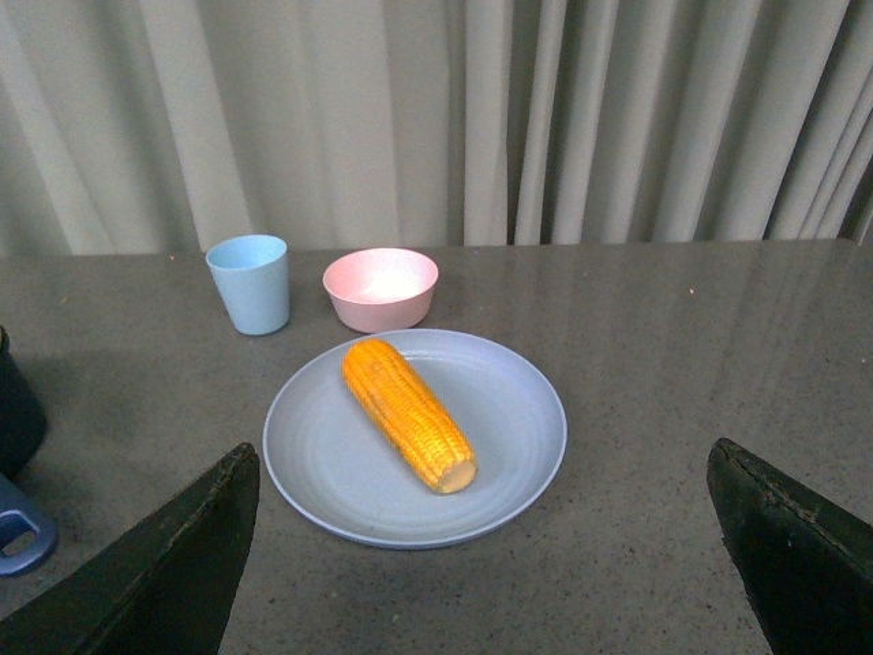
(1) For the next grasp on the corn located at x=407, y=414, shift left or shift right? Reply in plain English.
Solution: The corn located at x=407, y=414? left.
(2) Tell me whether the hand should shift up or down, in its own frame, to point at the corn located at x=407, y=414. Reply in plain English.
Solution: You'd move down.
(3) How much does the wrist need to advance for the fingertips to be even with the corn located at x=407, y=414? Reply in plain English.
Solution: The corn located at x=407, y=414: 9.0 inches.
